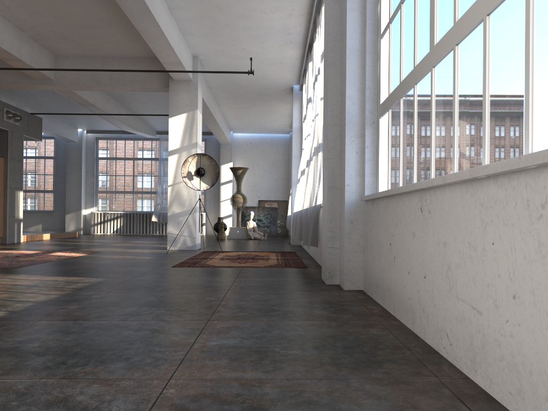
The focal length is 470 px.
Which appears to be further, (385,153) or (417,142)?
(385,153)

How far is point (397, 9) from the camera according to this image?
364cm

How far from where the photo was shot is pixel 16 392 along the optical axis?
1767mm

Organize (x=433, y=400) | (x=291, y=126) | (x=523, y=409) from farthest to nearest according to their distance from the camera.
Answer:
(x=291, y=126), (x=433, y=400), (x=523, y=409)

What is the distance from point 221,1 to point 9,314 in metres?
5.73

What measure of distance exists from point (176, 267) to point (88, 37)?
17.1 feet

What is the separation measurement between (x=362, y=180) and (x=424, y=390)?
2781 mm

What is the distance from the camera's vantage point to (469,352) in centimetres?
198

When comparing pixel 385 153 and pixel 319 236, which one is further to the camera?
pixel 319 236

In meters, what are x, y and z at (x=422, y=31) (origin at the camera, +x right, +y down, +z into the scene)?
(0.82, -1.19, 3.05)

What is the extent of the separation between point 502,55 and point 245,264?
5.13 metres

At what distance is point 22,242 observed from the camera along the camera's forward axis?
1199cm

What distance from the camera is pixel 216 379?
75.9 inches

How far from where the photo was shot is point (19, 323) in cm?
290

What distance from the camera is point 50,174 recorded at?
1830 cm

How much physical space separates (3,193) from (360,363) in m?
11.7

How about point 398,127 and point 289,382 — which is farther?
point 398,127

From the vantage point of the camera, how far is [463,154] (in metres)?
2.36

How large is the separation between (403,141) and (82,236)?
49.0ft

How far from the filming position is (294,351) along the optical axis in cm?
234

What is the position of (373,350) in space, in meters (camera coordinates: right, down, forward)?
(0.40, 0.67, 2.38)

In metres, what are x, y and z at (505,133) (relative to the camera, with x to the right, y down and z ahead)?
(0.86, -0.33, 1.93)

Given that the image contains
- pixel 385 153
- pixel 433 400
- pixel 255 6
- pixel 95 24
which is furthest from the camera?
pixel 95 24
